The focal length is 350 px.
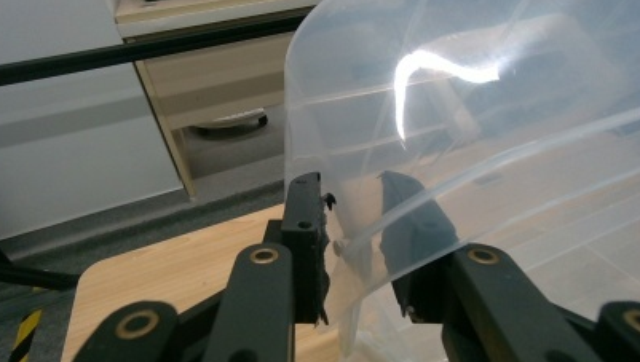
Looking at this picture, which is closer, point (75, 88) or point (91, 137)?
point (75, 88)

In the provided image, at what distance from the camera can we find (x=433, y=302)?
3.21 inches

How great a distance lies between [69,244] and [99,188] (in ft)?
0.83

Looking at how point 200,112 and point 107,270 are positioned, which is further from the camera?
point 200,112

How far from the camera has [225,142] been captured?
1.83m

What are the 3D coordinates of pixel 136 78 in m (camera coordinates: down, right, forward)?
(-0.346, -0.620, 1.153)

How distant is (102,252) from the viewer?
127.4cm

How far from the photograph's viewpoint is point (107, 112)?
46.04 inches

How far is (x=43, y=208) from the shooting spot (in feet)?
4.12

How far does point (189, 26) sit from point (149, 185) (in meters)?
0.64

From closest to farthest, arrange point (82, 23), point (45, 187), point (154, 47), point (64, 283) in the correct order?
point (154, 47) < point (82, 23) < point (64, 283) < point (45, 187)

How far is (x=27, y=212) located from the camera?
4.074 feet

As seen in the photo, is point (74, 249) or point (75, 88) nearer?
point (75, 88)

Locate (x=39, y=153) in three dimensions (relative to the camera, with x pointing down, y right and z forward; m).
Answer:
(-0.092, -0.955, 1.152)

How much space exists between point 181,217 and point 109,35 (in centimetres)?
69.7

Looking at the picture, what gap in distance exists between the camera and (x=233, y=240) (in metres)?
0.44

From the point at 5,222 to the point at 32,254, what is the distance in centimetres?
14.9

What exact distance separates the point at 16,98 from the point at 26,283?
57.6 centimetres

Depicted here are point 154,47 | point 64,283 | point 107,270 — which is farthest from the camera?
point 64,283

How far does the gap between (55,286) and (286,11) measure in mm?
1203

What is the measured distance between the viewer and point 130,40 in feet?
3.57

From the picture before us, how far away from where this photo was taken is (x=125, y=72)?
1128mm

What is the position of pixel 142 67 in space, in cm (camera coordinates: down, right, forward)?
(-38.4, -60.0, 115.5)
